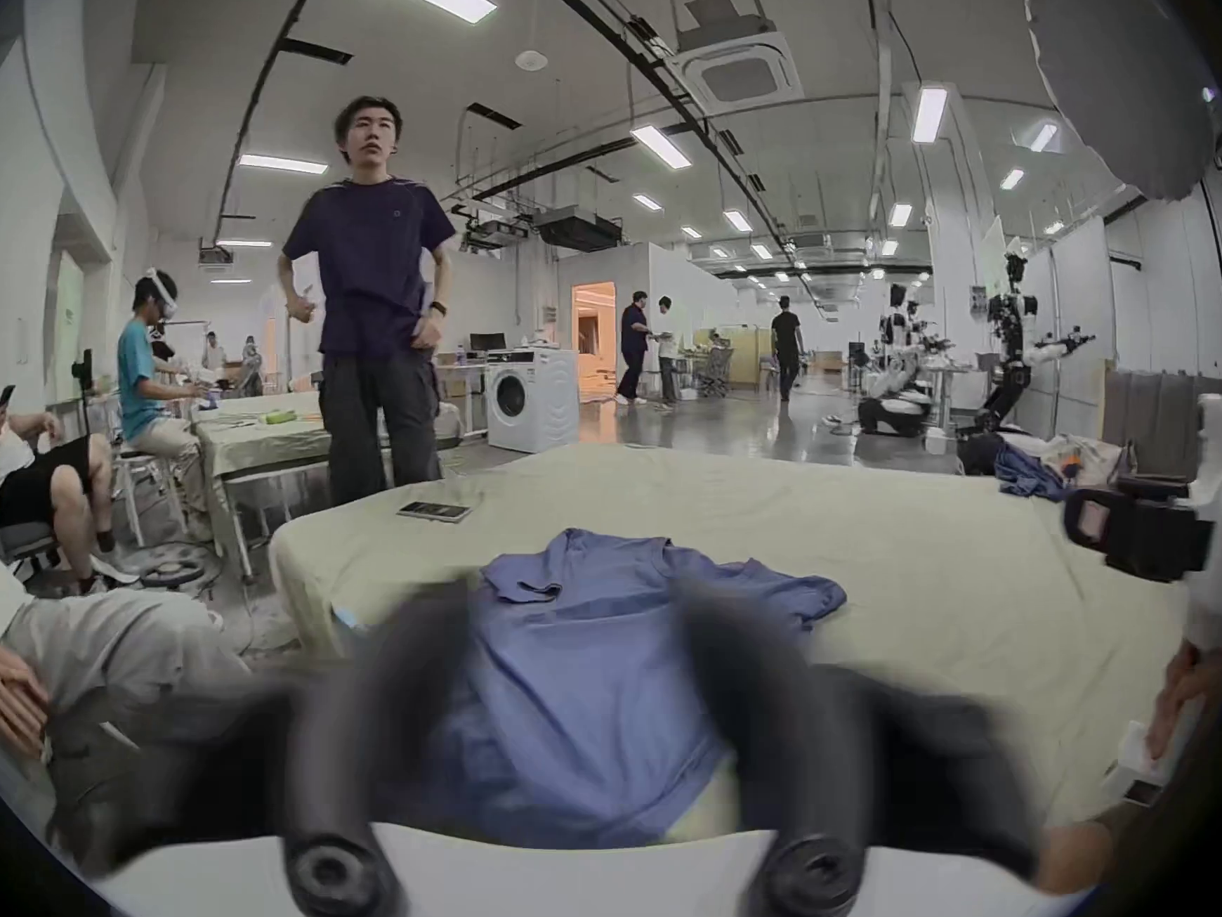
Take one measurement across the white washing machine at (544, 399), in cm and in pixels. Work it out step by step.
Real span: about 78.1 cm
Edges: (488, 401), (578, 399)
Apparent span = sqrt((578 - 488)^2 + (401 - 399)^2) = 90 px
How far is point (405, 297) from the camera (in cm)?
104.5
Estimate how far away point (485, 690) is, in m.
0.306
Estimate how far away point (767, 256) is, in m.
7.450
